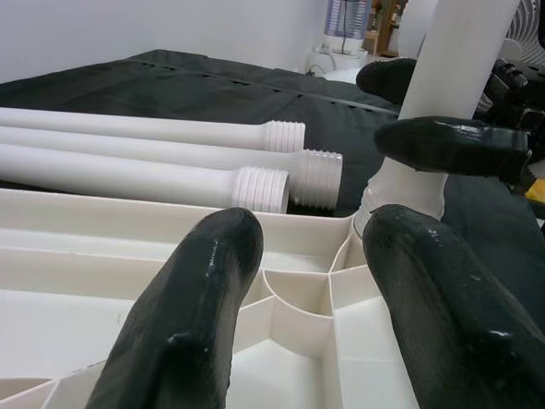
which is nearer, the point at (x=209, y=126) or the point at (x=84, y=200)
The point at (x=84, y=200).
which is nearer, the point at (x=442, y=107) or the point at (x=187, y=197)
The point at (x=442, y=107).
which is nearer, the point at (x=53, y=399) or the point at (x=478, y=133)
The point at (x=53, y=399).
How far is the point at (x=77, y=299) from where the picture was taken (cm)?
20.1 cm.
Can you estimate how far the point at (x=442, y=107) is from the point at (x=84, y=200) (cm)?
21.8 cm.
